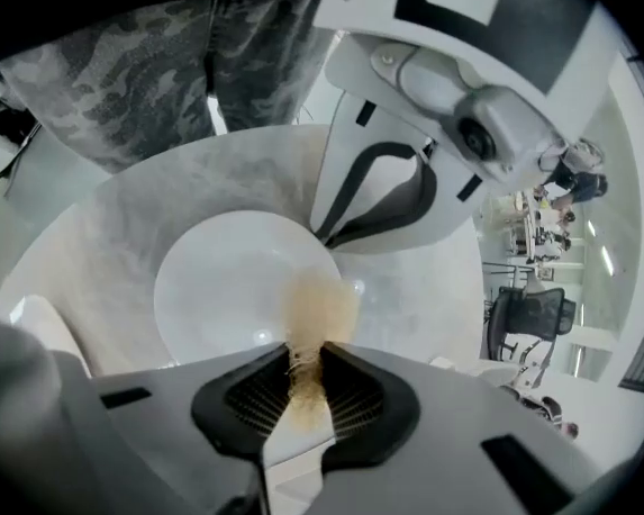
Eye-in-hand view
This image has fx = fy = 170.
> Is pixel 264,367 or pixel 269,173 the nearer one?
Pixel 264,367
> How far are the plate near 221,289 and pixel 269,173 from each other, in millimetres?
Around 104 mm
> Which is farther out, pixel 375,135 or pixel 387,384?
Pixel 375,135
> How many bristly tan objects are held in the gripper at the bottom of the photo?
There is one bristly tan object in the gripper.
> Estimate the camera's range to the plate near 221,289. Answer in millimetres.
Around 117 mm
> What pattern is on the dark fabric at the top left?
It has a camouflage pattern in greys and black.
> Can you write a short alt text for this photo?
A wrist-camera view of a gripper holding a tan bristly brush over a round white dish on a round table, with another robot gripper nearby.
